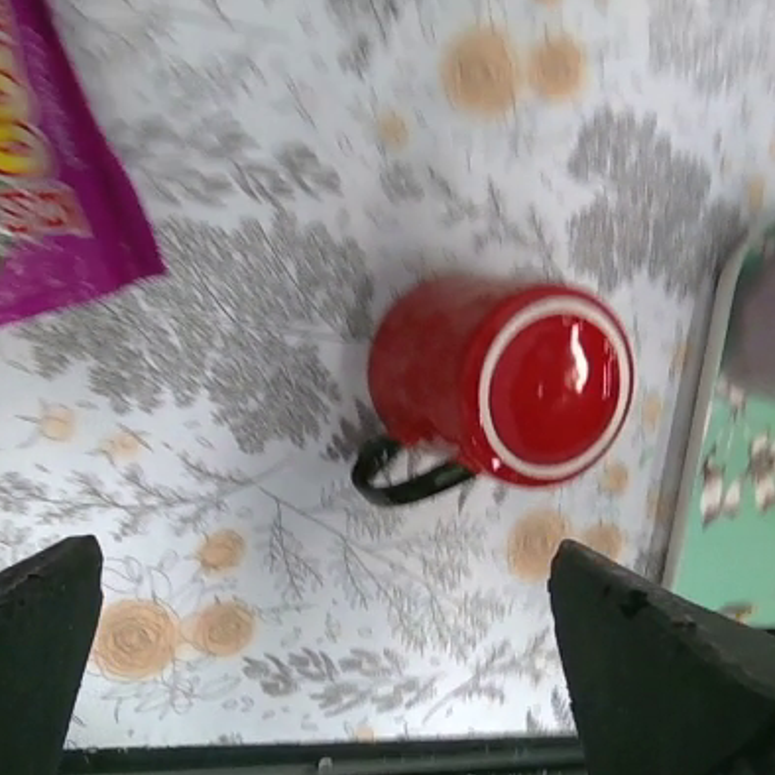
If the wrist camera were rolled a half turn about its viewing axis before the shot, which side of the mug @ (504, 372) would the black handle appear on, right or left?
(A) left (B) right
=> B
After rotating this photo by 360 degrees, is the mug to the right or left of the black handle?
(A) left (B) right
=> B
